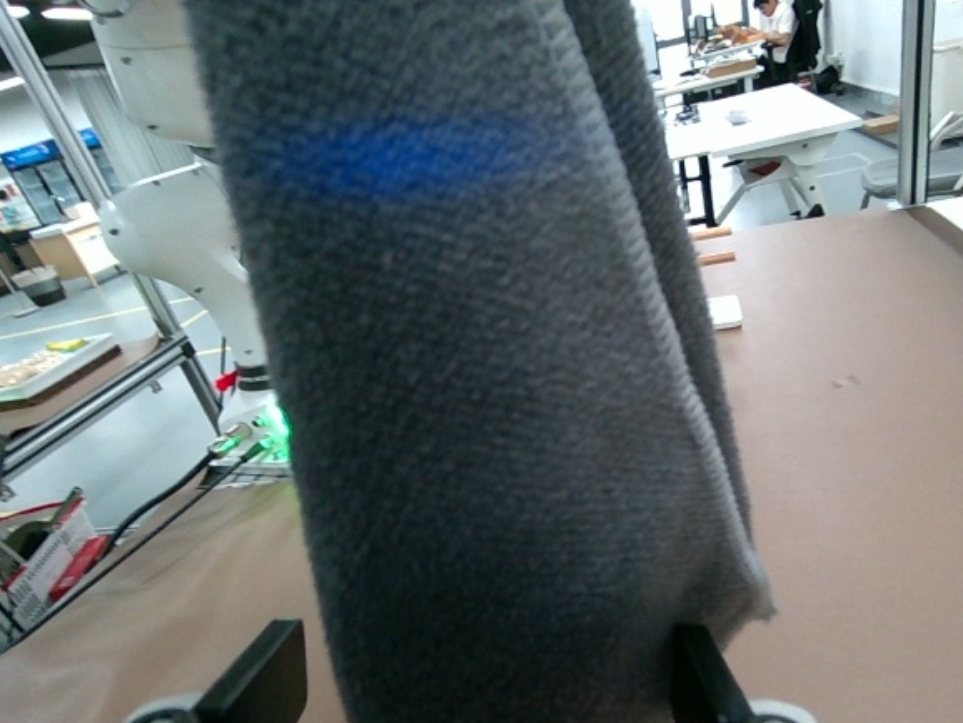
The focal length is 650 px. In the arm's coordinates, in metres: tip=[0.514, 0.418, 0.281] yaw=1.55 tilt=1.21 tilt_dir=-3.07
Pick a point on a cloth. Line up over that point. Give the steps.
Cloth: at (486, 334)
Going straight down, the gripper lands: below the picture
Gap right in the picture: about 0.023 m
Gap up in the picture: about -0.019 m, after correcting for the viewing angle (in raw pixels, the point is above the landing spot)
Picture right, in the arm's axes = (cos(yaw), sin(yaw)) = (cos(1.55), sin(1.55)) = (0.021, 1.000)
Picture up, in the arm's axes = (-sin(yaw), cos(yaw)) = (-1.000, 0.021)
Move = gap right * picture right + gap up * picture up = 0.023 * (0.021, 1.000) + (-0.019) * (-1.000, 0.021) = (0.019, 0.023) m
Target = tip + move = (0.514, 0.418) + (0.019, 0.023) = (0.533, 0.441) m
Distance to move = sqrt(0.019^2 + 0.023^2) = 0.030 m
Lined up before the move (within 0.02 m)? 0.030 >= 0.02, so no
